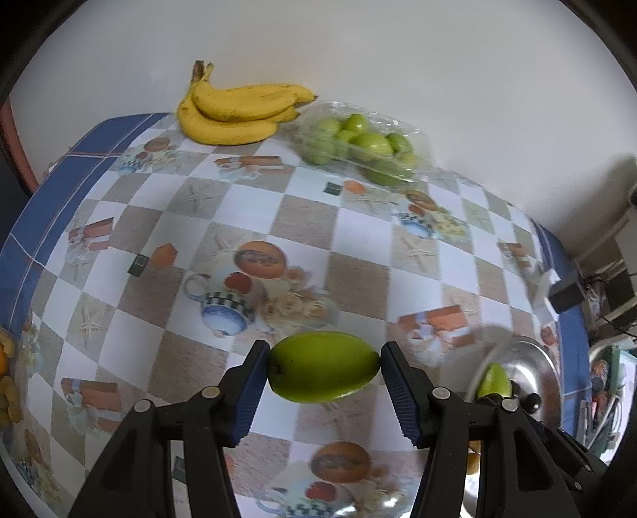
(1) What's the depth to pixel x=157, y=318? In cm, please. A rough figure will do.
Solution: 19 cm
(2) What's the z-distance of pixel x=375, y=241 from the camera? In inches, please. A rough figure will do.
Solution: 10 in
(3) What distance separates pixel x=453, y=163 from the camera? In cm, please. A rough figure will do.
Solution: 37 cm
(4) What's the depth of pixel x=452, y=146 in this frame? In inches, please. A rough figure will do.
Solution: 13 in
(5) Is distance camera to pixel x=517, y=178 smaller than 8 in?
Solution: no
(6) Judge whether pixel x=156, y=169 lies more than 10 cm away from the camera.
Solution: yes
